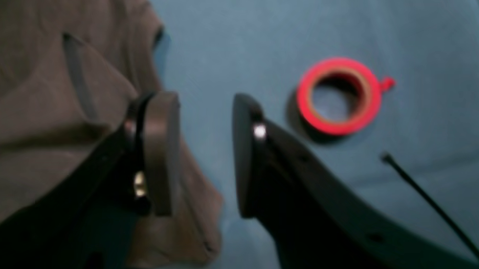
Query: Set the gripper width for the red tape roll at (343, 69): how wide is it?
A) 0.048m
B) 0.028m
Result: A) 0.048m
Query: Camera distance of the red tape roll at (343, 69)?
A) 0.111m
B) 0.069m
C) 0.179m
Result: C) 0.179m
